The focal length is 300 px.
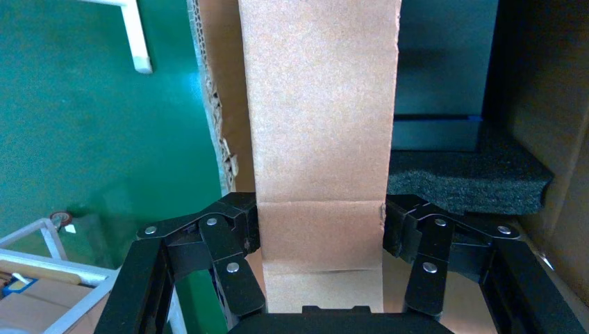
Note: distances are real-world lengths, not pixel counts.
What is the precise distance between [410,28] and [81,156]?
1857mm

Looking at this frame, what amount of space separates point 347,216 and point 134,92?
1492 mm

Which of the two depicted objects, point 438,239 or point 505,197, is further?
point 505,197

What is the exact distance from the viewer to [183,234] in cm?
11.6

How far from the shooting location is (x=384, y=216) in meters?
0.131

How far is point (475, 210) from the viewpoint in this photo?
32.3cm

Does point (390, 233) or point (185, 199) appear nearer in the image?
point (390, 233)

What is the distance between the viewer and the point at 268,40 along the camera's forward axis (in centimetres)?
11.2

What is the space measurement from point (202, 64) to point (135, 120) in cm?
144.0

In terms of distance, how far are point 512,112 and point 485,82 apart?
0.194 ft

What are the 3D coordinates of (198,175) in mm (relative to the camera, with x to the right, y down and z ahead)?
(-478, 25, 1490)

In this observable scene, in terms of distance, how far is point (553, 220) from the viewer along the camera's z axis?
301 mm

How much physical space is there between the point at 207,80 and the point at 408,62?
28.3cm

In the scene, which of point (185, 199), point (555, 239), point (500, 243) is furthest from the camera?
point (185, 199)

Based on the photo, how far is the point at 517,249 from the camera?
0.336 ft

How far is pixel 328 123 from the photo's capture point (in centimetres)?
12.1

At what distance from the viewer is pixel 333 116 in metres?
0.120

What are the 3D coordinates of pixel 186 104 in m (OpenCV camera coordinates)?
(-0.475, -0.288, 1.316)

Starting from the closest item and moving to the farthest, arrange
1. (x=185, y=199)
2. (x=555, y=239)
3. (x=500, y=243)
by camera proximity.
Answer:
(x=500, y=243) < (x=555, y=239) < (x=185, y=199)

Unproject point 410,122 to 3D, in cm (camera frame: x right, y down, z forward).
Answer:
(14.9, -6.2, 38.8)

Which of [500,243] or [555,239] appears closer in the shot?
[500,243]

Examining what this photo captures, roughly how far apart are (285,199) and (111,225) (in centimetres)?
211.3

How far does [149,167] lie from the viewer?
5.097 ft
